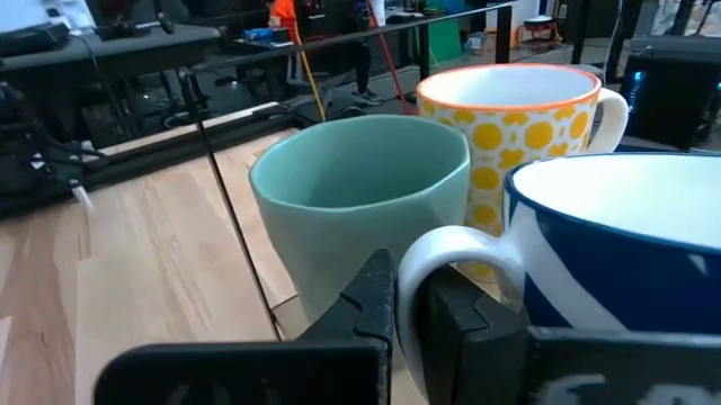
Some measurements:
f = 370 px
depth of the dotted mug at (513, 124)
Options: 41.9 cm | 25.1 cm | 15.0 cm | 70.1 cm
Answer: 15.0 cm
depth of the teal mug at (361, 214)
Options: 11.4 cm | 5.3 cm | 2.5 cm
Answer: 11.4 cm
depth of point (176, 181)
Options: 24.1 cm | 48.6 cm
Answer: 48.6 cm
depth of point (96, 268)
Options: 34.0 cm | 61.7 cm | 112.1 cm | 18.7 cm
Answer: 34.0 cm
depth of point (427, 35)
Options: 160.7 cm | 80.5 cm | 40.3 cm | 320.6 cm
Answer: 320.6 cm
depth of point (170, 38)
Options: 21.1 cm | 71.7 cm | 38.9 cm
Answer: 71.7 cm
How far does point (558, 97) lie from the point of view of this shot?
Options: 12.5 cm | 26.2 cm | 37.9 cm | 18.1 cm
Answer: 18.1 cm
